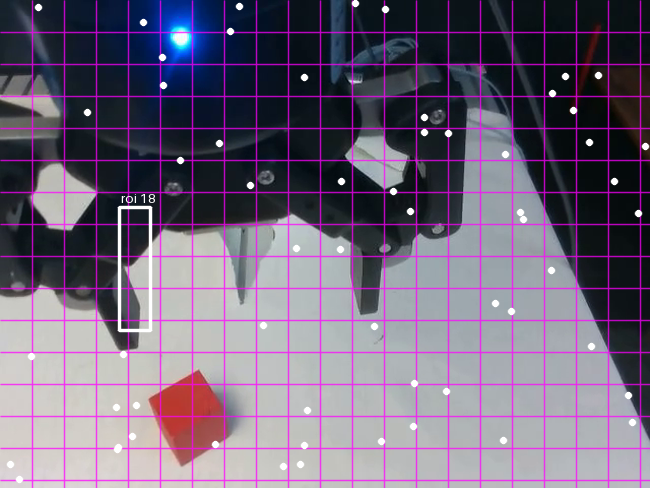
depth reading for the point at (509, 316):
0.673 meters
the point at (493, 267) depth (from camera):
0.725 meters
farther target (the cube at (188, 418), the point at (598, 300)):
the point at (598, 300)
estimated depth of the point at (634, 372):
1.476 meters
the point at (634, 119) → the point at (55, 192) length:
0.883 meters
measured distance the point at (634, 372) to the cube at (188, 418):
1.285 meters
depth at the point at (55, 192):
0.818 meters
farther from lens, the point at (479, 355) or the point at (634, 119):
the point at (634, 119)
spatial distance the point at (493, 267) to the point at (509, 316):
0.072 meters
